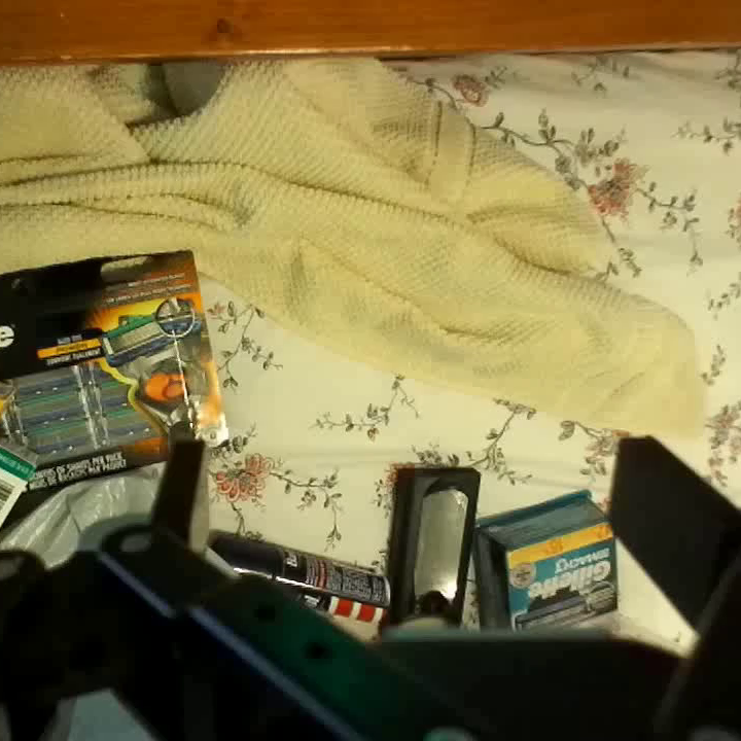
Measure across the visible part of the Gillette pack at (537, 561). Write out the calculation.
Actual size ~ 10.5 cm
Opposite edges: (476, 567), (616, 555)
Size in pixels = sqrt((616 - 476)**2 + (567 - 555)**2) = 141 px
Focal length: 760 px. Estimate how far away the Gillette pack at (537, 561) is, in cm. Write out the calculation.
Depth = focal length * actual size / size in pixels = 760 * 10.5 / 141 = 56.6 cm
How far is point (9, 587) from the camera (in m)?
0.103
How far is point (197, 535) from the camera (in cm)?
13.6
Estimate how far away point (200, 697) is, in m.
0.097
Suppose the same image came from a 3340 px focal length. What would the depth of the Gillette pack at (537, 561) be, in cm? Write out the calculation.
Depth = focal length * actual size / size in pixels = 3340 * 10.5 / 141 = 248.7 cm
